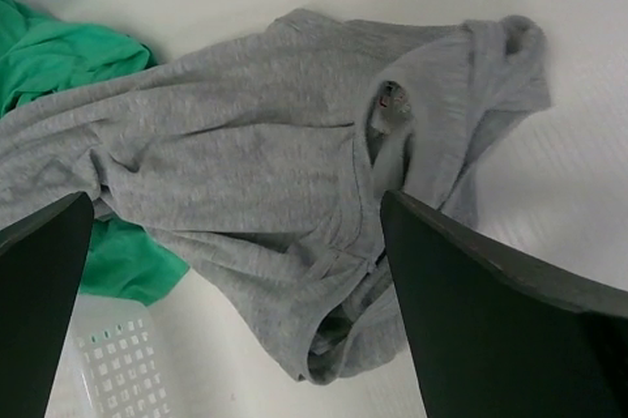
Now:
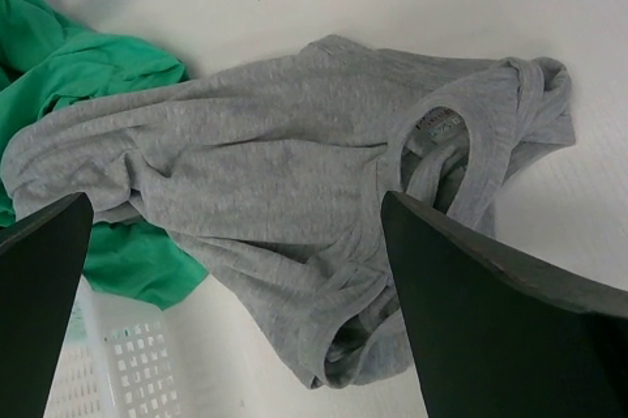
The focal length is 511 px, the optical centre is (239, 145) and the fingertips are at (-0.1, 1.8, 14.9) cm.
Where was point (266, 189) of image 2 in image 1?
[240, 177]
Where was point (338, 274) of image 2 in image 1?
[319, 263]
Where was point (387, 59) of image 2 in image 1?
[357, 31]
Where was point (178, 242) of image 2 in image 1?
[154, 237]
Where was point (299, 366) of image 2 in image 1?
[284, 360]
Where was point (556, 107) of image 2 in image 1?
[526, 71]
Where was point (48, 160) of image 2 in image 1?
[10, 162]
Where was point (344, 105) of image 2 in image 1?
[316, 83]
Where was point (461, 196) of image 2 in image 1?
[416, 173]
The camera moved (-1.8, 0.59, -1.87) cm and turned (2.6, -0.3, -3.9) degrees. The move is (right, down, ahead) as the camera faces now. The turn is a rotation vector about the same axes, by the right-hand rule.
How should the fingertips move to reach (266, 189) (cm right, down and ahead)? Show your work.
Match in image 1: (240, 177)
Lens distortion: small
Corrected for the turn = (240, 177) rotated by (-2.6, 0.3, 3.9) degrees = (240, 200)
Disparity in x = 240 − 266 = -26 px
Pixels from centre = 240 − 239 = 1 px
Depth = (focal length × move right − pixels from centre × move ahead) / disparity = (511 × (-1.8) − 1 × (-1.87)) / (-26) = (-919.8 − (-1.87)) / (-26) = -917.93 / (-26) = 35.3 cm
Right of the camera = (x − centre x) × depth / focal length = (266 − 239) × 35.3 / 511 = 1.9 cm
Down from the camera = (y − centre y) × depth / focal length = (189 − 145) × 35.3 / 511 = 3.0 cm
From the fingertips = (right, down, depth) − fingertips = (1.9, 3.0, 35.3) − (-0.1, 1.8, 14.9) = (2.0, 1.2, 20.4) cm
If I closed now, would that point be between the fingertips? no
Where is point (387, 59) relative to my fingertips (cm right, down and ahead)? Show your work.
Match in image 1: (357, 31)
Lens distortion: small
Corrected for the turn = (357, 31) rotated by (-2.6, 0.3, 3.9) degrees = (365, 63)
Disparity in x = 365 − 387 = -22 px
Pixels from centre = 365 − 239 = 126 px
Depth = (focal length × move right − pixels from centre × move ahead) / disparity = (511 × (-1.8) − 126 × (-1.87)) / (-22) = (-919.8 − (-235.62)) / (-22) = -684.18 / (-22) = 31.1 cm
Right of the camera = (x − centre x) × depth / focal length = (387 − 239) × 31.1 / 511 = 9.0 cm
Down from the camera = (y − centre y) × depth / focal length = (59 − 145) × 31.1 / 511 = -5.2 cm
From the fingertips = (right, down, depth) − fingertips = (9.0, -5.2, 31.1) − (-0.1, 1.8, 14.9) = (9.1, -7.0, 16.2) cm
If I closed now, would that point be between the fingertips? no
